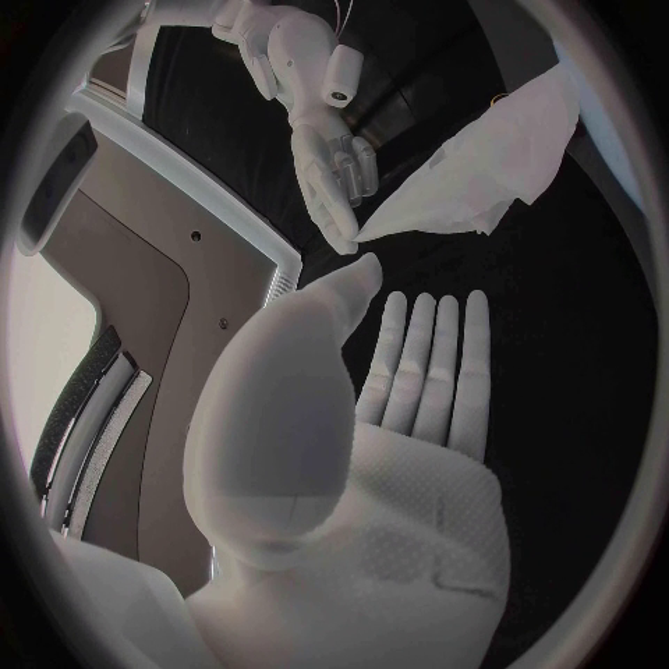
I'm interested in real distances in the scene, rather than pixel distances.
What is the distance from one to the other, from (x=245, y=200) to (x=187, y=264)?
61.5 centimetres

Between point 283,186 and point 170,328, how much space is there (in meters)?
1.074

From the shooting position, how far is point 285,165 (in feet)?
3.401

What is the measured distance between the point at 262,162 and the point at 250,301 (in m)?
0.792

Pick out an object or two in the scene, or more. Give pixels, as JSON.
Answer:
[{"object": "mask", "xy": [474, 173]}]

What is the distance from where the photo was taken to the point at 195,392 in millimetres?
994

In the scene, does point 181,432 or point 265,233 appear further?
point 265,233

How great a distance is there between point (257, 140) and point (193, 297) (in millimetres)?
910

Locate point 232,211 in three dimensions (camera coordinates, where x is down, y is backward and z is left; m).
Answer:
(-0.750, -1.170, 0.780)

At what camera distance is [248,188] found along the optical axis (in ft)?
3.860

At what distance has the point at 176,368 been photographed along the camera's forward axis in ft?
3.032

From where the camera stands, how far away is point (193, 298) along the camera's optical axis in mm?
1016

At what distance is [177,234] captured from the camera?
92.9cm

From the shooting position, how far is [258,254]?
1311 mm

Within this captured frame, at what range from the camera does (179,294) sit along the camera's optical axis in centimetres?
95.2

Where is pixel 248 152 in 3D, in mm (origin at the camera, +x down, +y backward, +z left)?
(-983, -957, 586)

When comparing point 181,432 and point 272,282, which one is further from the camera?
point 272,282

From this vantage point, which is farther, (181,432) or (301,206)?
(301,206)
